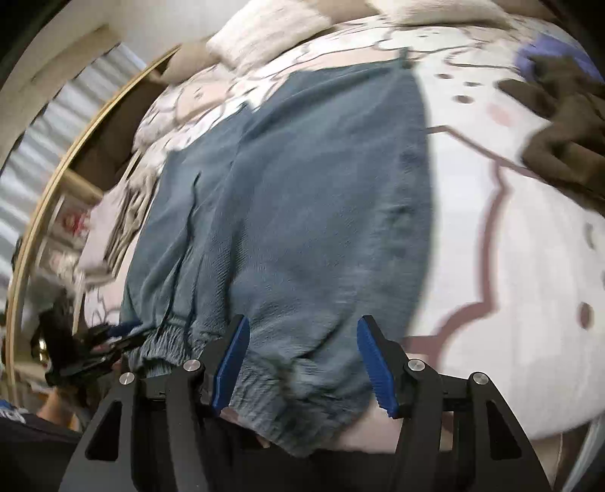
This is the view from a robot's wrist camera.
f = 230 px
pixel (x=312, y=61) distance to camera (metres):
0.418
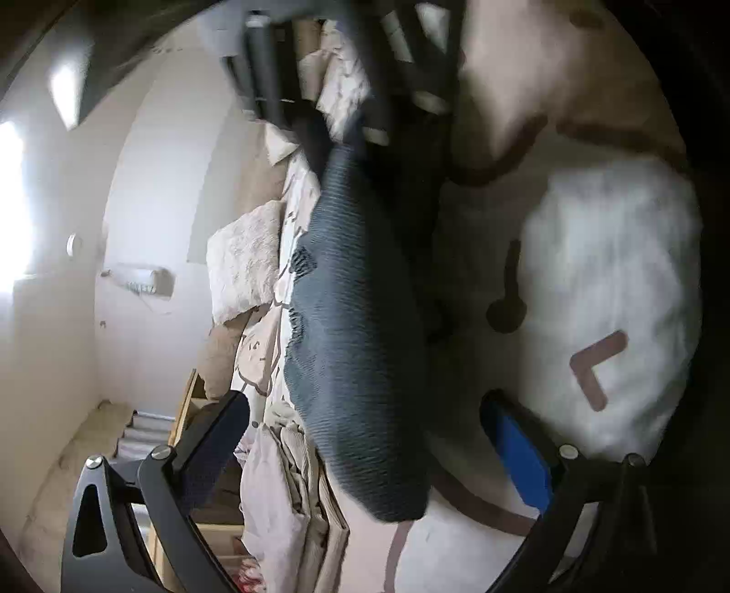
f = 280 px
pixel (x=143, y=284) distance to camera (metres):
1.020
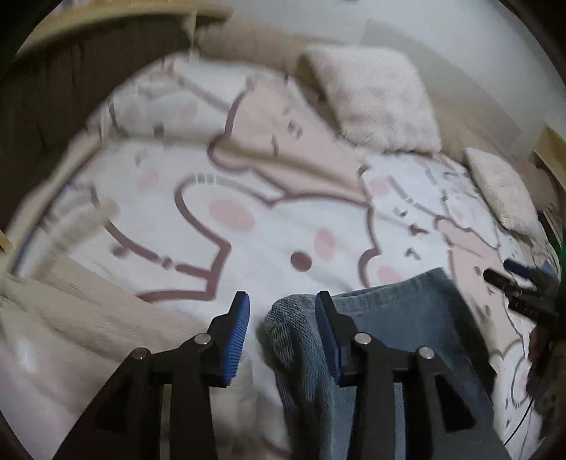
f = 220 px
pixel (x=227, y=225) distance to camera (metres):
0.251
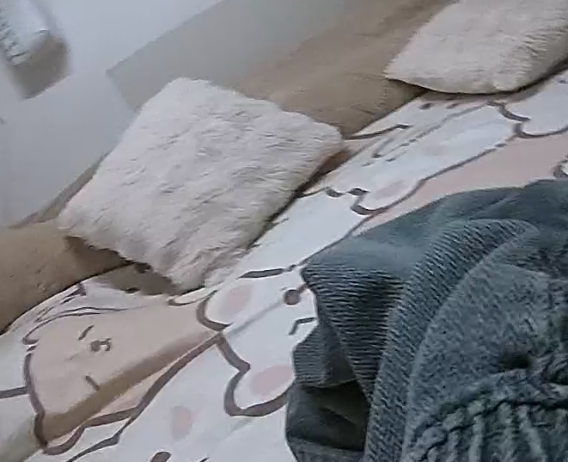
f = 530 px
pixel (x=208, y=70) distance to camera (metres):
1.255
